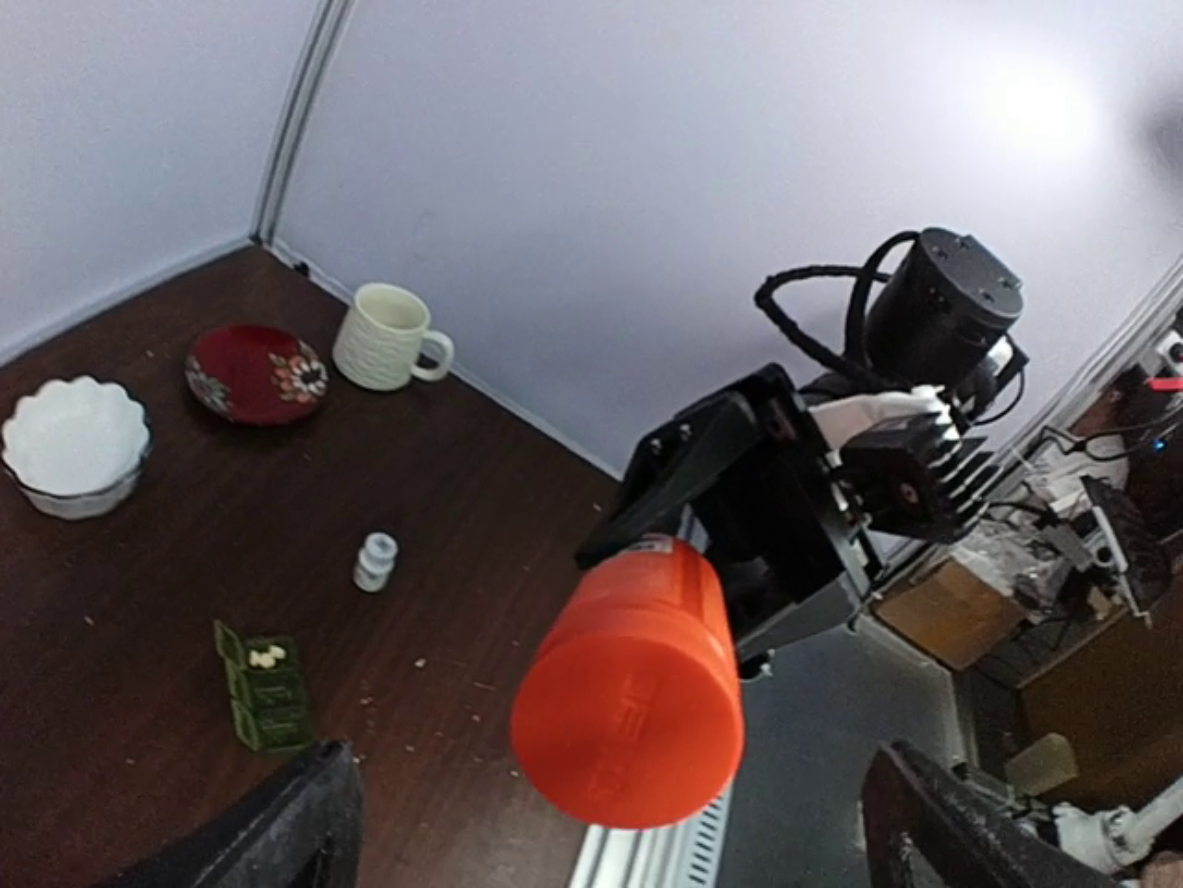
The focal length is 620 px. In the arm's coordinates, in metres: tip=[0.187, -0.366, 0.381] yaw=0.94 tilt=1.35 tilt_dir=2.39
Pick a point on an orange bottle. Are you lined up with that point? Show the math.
Orange bottle: pixel (629, 698)
Spot straight below the gripper: below the picture
Error right in the picture ≈ 0.011 m
Error up in the picture ≈ 0.026 m
Picture right, in the arm's axes = (cos(yaw), sin(yaw)) = (cos(0.94), sin(0.94)) = (0.590, 0.808)
Picture up, in the arm's axes = (-sin(yaw), cos(yaw)) = (-0.808, 0.590)
Move = error right × picture right + error up × picture up = 0.011 × (0.590, 0.808) + 0.026 × (-0.808, 0.590) = (-0.015, 0.024) m
Target = tip + move = (0.187, -0.366) + (-0.015, 0.024) = (0.172, -0.342) m
Length of the move = √((-0.015)² + 0.024²) = 0.028 m
Lined up (within 0.02 m)? 0.028 ≥ 0.02, so no
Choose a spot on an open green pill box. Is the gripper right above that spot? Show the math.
Open green pill box: pixel (261, 683)
Spot straight below the gripper: below the picture
Error right in the picture ≈ -0.100 m
Error up in the picture ≈ 0.162 m
Picture right, in the arm's axes = (cos(yaw), sin(yaw)) = (cos(0.94), sin(0.94)) = (0.590, 0.808)
Picture up, in the arm's axes = (-sin(yaw), cos(yaw)) = (-0.808, 0.590)
Move = error right × picture right + error up × picture up = -0.100 × (0.590, 0.808) + 0.162 × (-0.808, 0.590) = (-0.190, 0.015) m
Target = tip + move = (0.187, -0.366) + (-0.190, 0.015) = (-0.003, -0.351) m
Length of the move = √((-0.190)² + 0.015²) = 0.191 m
Lined up (within 0.02 m)? 0.191 ≥ 0.02, so no
